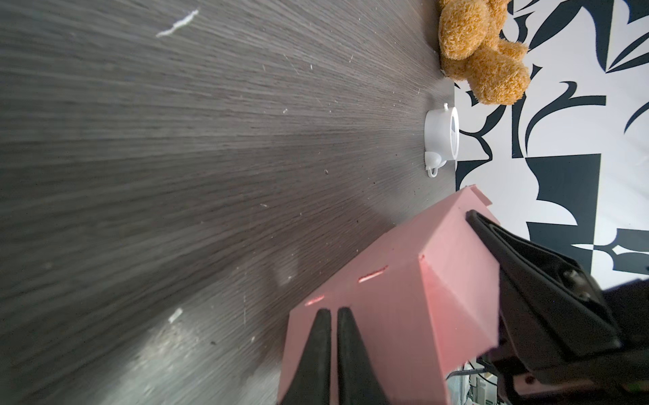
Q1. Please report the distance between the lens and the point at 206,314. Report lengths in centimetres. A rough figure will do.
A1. 11 centimetres

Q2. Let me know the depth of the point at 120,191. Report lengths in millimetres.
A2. 82 millimetres

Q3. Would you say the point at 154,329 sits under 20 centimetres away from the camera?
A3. yes

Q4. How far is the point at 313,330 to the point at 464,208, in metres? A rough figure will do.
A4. 0.13 metres

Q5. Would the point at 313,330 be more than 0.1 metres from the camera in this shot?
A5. no

